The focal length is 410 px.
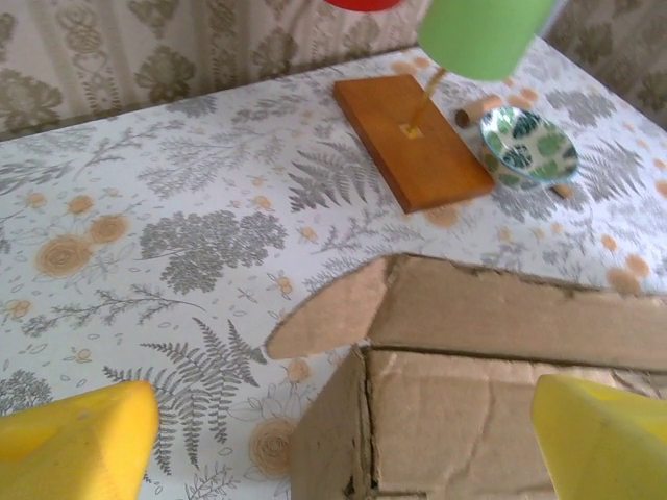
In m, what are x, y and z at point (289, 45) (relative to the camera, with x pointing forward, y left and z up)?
(0.522, 0.062, 0.266)

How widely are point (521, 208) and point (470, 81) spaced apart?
24.7 centimetres

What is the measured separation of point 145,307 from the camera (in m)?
0.33

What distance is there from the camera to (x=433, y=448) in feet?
0.47

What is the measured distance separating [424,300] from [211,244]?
279 millimetres

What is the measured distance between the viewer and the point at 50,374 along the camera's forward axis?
0.29 metres

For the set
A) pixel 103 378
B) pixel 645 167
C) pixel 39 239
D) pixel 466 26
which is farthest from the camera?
pixel 645 167

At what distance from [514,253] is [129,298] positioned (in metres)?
0.38

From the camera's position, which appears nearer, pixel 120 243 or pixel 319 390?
pixel 319 390

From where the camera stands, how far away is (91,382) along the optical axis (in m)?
0.29

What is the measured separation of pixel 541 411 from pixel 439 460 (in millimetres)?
64

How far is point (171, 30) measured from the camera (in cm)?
42.4

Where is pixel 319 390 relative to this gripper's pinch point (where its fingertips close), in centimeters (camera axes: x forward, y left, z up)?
(22.9, 1.6, -7.7)

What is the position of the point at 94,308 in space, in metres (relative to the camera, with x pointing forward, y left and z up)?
(0.322, 0.194, -0.047)

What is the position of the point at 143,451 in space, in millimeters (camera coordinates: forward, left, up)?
(90, 43, -45)

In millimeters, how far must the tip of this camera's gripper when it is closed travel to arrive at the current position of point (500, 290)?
70

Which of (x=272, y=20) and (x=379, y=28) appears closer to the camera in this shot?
(x=272, y=20)

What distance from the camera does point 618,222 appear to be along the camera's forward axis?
50.2cm

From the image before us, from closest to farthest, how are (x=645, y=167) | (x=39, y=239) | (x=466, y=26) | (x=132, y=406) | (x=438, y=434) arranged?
1. (x=132, y=406)
2. (x=438, y=434)
3. (x=466, y=26)
4. (x=39, y=239)
5. (x=645, y=167)

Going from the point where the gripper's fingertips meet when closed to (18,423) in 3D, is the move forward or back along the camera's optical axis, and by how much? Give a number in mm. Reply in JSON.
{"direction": "back", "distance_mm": 21}

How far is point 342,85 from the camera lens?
0.52 meters

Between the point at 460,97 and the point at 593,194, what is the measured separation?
224mm

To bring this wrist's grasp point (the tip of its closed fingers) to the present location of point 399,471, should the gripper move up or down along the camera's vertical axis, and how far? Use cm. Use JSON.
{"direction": "down", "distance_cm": 4.1}

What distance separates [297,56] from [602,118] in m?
0.48

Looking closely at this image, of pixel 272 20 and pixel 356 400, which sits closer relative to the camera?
pixel 356 400

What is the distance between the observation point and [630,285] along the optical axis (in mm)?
446

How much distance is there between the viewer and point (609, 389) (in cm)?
8.2
